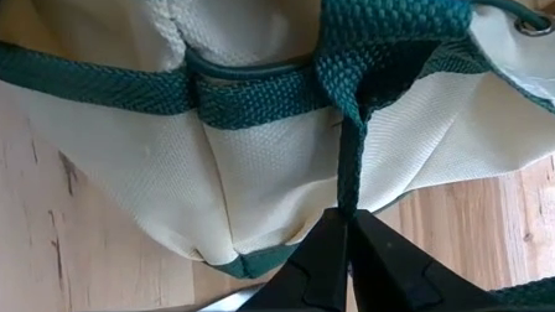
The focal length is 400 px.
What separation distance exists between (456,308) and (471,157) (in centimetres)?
7.3

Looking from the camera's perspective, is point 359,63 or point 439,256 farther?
point 439,256

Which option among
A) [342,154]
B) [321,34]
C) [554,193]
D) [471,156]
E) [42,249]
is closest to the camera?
[321,34]

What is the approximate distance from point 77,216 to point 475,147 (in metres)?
0.167

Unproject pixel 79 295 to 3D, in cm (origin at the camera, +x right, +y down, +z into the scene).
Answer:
(-8.6, 6.1, 18.3)

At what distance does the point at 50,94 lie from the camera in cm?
8.9

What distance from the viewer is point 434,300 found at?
0.059 m

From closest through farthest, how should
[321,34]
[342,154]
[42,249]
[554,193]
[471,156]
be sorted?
[321,34], [342,154], [471,156], [42,249], [554,193]

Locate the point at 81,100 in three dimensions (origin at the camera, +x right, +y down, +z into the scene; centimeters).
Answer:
(-4.1, -1.2, 8.8)

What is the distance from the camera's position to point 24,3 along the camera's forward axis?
3.34 inches

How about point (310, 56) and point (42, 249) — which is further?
point (42, 249)

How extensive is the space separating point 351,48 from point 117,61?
0.046 m

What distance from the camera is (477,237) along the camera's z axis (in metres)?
0.206

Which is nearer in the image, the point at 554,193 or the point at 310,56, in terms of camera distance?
the point at 310,56

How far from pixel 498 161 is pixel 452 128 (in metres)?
0.026

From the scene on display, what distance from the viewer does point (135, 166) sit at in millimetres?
100

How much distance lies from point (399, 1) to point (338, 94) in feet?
0.074

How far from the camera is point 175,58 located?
0.246ft

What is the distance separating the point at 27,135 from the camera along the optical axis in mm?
190

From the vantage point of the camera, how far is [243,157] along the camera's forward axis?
0.094 meters

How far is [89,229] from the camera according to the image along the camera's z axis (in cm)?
18.7

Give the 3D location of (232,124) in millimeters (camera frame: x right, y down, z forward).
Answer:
(-9, -7, 86)

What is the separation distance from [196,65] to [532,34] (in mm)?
81
